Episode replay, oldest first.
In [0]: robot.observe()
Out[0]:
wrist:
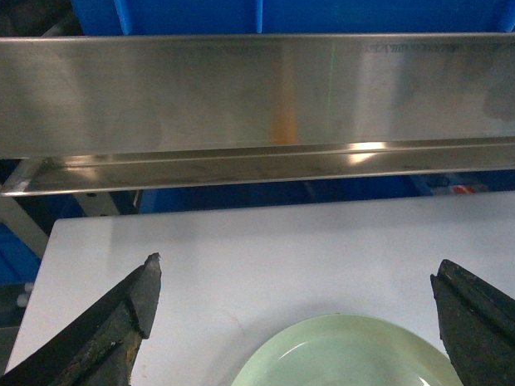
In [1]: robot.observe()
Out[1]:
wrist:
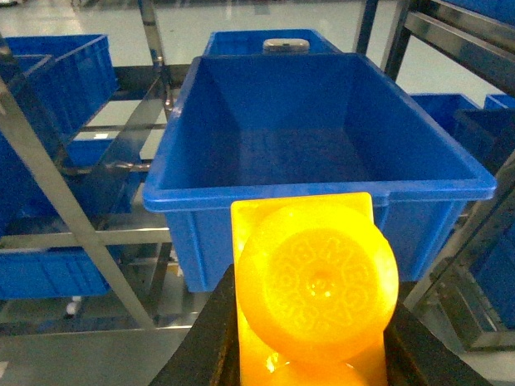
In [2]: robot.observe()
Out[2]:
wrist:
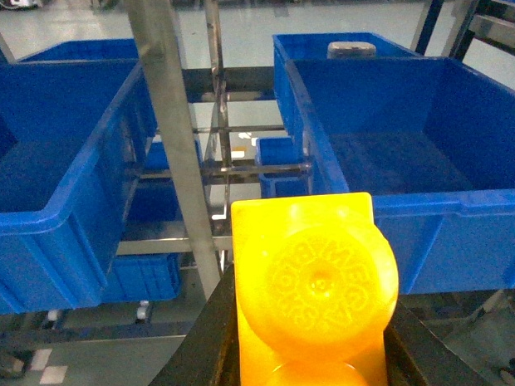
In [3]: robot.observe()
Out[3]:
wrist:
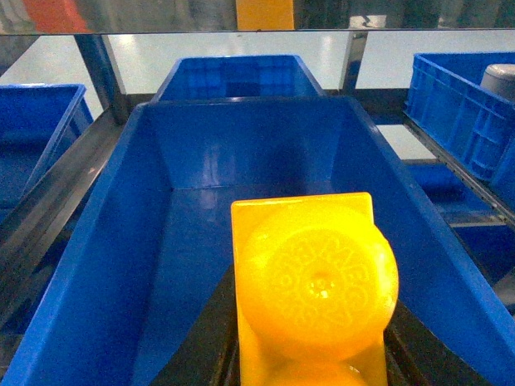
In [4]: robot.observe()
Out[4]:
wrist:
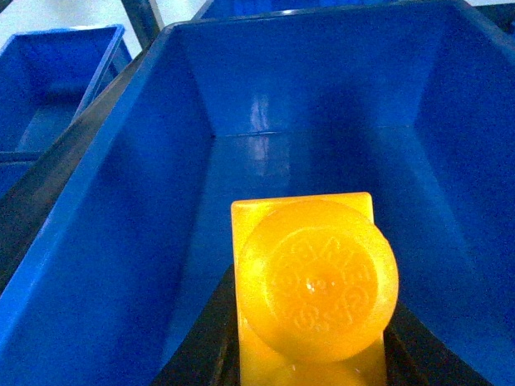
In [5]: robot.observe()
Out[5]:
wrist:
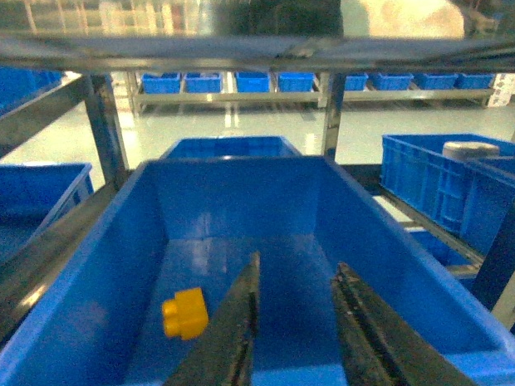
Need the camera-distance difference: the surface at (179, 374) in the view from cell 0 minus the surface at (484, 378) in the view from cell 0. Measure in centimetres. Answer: 15.1 cm, approximately.
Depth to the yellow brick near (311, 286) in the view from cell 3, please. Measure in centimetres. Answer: Roughly 6.2 cm.
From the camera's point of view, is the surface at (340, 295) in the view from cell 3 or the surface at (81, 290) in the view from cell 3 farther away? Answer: The surface at (81, 290) in the view from cell 3 is further.
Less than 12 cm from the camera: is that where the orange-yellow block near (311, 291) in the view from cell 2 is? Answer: Yes
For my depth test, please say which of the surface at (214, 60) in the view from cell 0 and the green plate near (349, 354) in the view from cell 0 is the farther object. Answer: The green plate near (349, 354) in the view from cell 0 is further.
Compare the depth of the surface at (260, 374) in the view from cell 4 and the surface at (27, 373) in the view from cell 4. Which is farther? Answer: the surface at (27, 373) in the view from cell 4
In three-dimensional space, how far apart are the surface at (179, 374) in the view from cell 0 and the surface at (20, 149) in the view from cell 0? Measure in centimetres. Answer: Around 17.8 cm.
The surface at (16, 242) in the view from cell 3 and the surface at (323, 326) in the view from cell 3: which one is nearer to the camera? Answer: The surface at (323, 326) in the view from cell 3 is closest.
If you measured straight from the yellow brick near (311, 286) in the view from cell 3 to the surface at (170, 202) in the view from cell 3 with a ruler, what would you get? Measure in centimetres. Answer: 58.1 cm or so.
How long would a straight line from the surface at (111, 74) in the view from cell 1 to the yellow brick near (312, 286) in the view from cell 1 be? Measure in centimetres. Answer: Around 118.3 cm, point to point.
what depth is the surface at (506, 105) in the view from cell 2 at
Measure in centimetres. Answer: 54.0 cm.
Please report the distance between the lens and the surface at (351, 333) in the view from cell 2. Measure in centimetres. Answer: 6.2 cm or so.
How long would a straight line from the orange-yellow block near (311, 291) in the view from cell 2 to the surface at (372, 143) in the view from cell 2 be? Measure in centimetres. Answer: That's roughly 73.5 cm.
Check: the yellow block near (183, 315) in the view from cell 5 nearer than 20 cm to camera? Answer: No
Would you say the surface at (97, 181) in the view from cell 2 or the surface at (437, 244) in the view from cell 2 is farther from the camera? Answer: the surface at (97, 181) in the view from cell 2
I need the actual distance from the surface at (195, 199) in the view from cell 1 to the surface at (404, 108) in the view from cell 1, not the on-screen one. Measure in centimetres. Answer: I get 34.7 cm.
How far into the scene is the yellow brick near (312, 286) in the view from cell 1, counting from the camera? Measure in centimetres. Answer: About 6.3 cm from the camera.
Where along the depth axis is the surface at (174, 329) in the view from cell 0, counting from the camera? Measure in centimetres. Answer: The depth is 24.7 cm.
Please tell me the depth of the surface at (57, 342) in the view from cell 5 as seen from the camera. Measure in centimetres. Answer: Roughly 26.0 cm from the viewpoint.
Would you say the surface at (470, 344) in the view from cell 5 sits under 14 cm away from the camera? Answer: No
